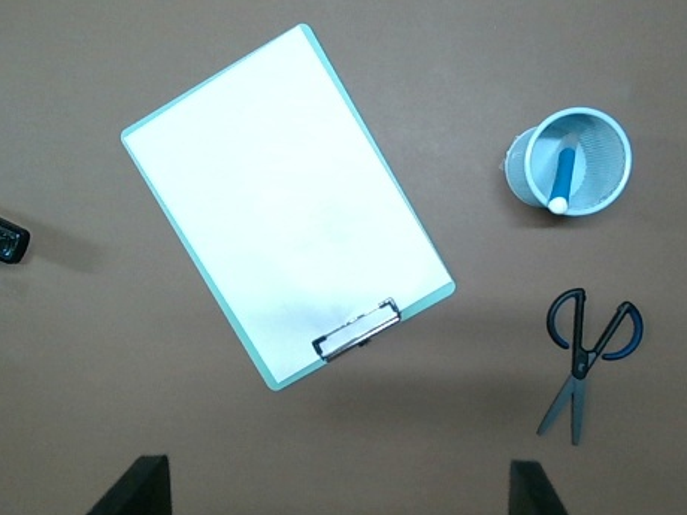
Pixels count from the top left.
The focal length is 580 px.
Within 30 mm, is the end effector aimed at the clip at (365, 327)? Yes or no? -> No.
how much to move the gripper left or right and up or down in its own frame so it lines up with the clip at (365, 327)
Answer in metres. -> Left by 0.003 m / down by 0.054 m.
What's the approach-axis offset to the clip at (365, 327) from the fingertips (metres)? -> About 0.423 m.
